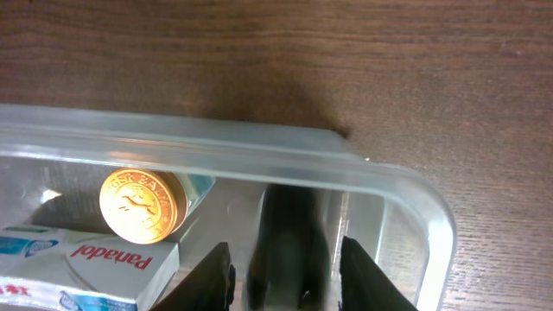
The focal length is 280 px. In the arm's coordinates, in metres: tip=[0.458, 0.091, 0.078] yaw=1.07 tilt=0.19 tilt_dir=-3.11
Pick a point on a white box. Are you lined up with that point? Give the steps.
White box: at (72, 270)
Going straight down, the gripper lands at: (287, 174)
Offset right in the picture ≈ -0.122 m
Offset up in the picture ≈ -0.050 m
Picture right, in the arm's axes = (cos(yaw), sin(yaw)) = (cos(1.07), sin(1.07)) = (0.480, 0.877)
Picture up, in the arm's axes = (-sin(yaw), cos(yaw)) = (-0.877, 0.480)
Move = offset right × picture right + offset up × picture up = -0.122 × (0.480, 0.877) + (-0.050) × (-0.877, 0.480) = (-0.015, -0.131) m
Goal = tip + move = (0.458, 0.091) + (-0.015, -0.131) = (0.443, -0.040) m
Distance to move = √((-0.015)² + (-0.131)²) = 0.132 m
Lined up (within 0.02 m)? 0.132 ≥ 0.02, so no
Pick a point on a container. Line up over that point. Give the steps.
Container: at (168, 149)
Going straight down, the gripper lands at: (287, 174)
Offset right in the picture ≈ -0.029 m
Offset up in the picture ≈ 0.039 m
Picture right, in the arm's axes = (cos(yaw), sin(yaw)) = (cos(1.07), sin(1.07)) = (0.480, 0.877)
Picture up, in the arm's axes = (-sin(yaw), cos(yaw)) = (-0.877, 0.480)
Move = offset right × picture right + offset up × picture up = -0.029 × (0.480, 0.877) + 0.039 × (-0.877, 0.480) = (-0.048, -0.007) m
Goal = tip + move = (0.458, 0.091) + (-0.048, -0.007) = (0.410, 0.084) m
Distance to move = √((-0.048)² + (-0.007)²) = 0.049 m
Lined up before moving (within 0.02 m)? 0.049 ≥ 0.02, so no
